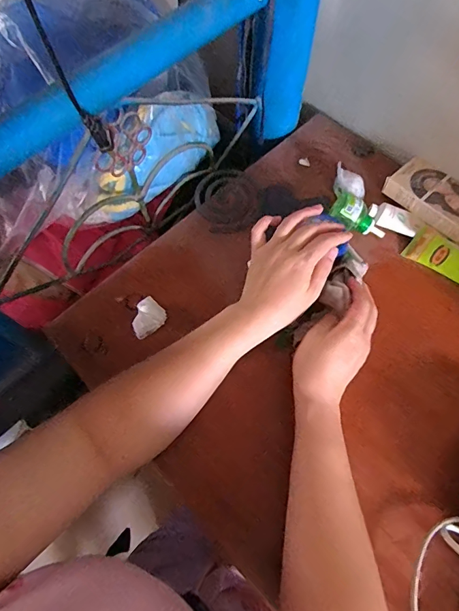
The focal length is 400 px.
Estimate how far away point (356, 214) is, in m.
0.492
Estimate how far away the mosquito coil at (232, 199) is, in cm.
57.1
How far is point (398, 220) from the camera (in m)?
0.528
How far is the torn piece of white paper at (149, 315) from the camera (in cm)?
47.8
